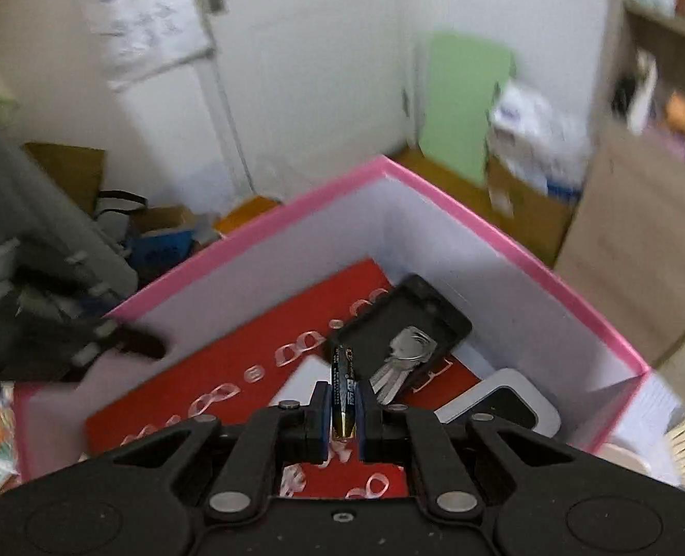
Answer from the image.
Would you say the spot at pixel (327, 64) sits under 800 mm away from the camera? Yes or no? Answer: No
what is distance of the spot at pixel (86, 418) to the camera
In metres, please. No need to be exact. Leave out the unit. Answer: 0.21
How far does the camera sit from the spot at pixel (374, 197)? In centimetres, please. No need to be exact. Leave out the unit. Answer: 26
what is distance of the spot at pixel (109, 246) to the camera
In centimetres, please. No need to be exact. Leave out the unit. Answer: 83
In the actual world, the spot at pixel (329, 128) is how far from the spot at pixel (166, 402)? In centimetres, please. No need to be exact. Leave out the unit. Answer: 129
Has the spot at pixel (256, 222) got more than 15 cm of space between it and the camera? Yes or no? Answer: Yes
